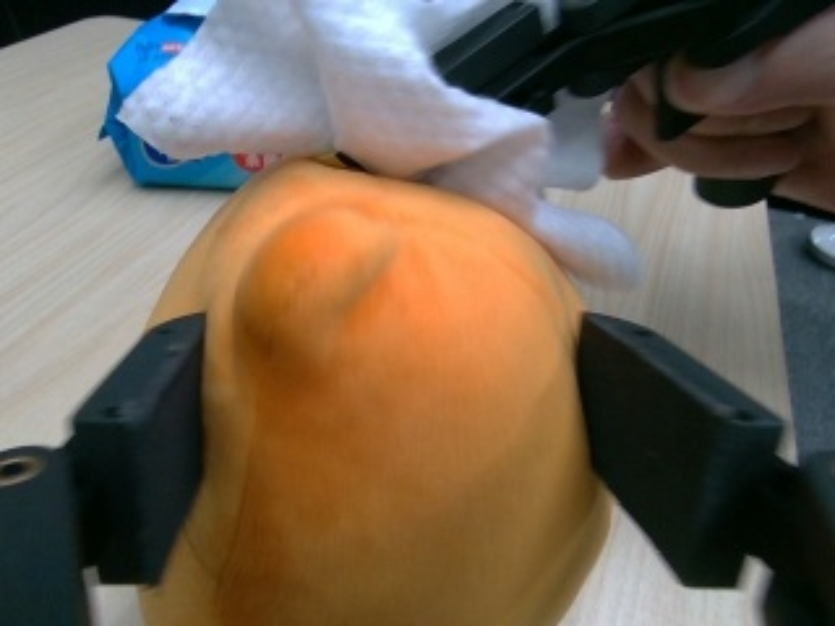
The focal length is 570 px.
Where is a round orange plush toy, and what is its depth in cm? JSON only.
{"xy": [400, 507], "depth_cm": 7.3}
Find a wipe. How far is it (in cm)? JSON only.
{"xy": [301, 79], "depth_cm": 10.4}
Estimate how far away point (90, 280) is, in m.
0.263
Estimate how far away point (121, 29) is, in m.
0.539
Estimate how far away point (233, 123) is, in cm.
10.4
